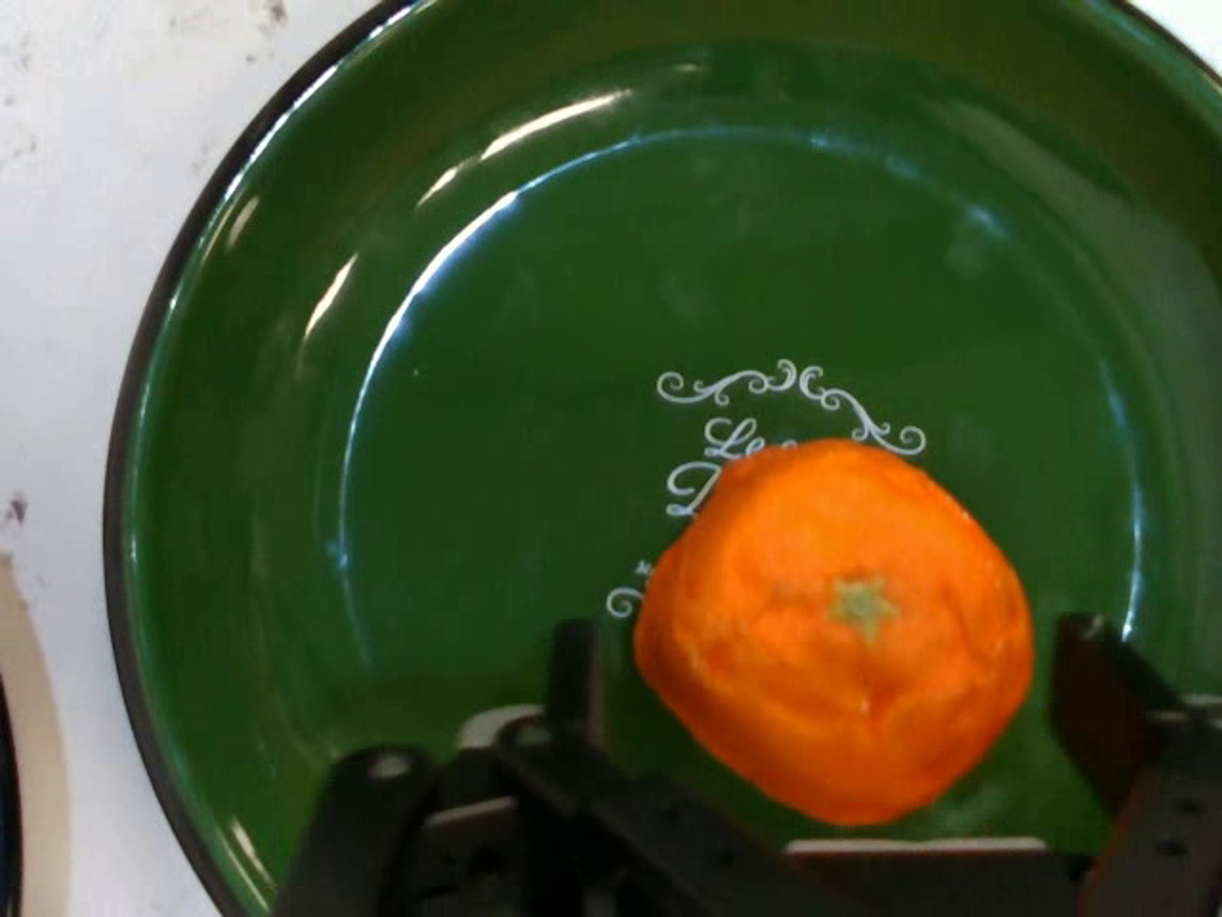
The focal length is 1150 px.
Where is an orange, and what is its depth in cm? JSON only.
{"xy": [835, 627], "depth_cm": 18.0}
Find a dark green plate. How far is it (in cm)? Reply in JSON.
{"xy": [461, 365], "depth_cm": 23.3}
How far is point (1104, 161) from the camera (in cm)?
22.7
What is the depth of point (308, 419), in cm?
22.7
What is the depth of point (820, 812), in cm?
18.8
